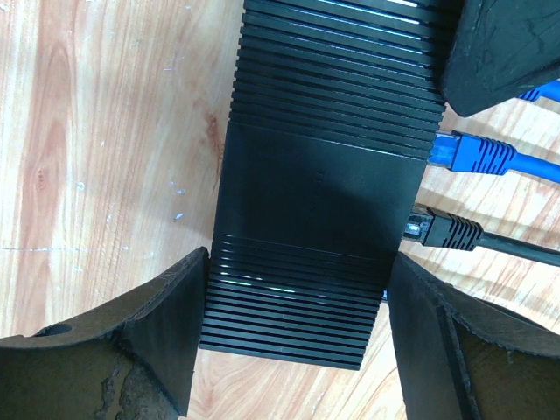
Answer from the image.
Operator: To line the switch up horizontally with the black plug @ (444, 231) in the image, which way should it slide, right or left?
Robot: right
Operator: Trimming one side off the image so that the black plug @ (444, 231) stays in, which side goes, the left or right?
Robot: left
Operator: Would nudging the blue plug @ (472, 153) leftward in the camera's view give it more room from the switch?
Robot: no
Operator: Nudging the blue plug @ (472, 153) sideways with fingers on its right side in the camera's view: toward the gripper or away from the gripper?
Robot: toward the gripper
